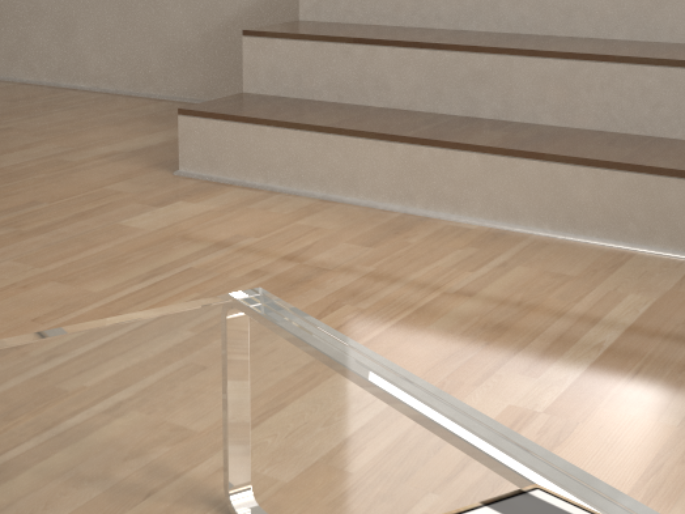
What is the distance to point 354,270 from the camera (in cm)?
193

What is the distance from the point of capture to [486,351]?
161 centimetres

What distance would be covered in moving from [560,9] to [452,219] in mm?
621

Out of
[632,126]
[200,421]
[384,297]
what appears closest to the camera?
[200,421]

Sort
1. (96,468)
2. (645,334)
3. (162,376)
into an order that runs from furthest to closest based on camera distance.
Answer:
(645,334)
(162,376)
(96,468)

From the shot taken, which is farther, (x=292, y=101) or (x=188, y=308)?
(x=292, y=101)

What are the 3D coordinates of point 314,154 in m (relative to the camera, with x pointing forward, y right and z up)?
(2.35, -0.06, 0.21)

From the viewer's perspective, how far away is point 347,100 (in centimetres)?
256

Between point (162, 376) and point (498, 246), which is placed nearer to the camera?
point (162, 376)

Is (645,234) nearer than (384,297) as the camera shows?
No

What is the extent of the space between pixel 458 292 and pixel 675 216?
44 cm

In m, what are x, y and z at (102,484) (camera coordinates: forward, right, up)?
(0.73, -0.15, -0.14)

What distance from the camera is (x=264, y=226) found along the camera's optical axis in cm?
216

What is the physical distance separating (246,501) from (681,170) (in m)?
1.44

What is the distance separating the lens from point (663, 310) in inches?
69.9

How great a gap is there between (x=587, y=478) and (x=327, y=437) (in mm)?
166

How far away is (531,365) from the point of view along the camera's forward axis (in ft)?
5.16

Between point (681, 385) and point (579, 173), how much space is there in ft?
2.06

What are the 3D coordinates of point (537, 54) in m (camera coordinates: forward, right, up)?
(2.31, 0.39, 0.41)

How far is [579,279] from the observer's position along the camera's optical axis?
1.90m

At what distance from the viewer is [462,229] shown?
2164mm

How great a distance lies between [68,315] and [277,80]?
110 centimetres

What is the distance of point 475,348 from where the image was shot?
1.62 meters
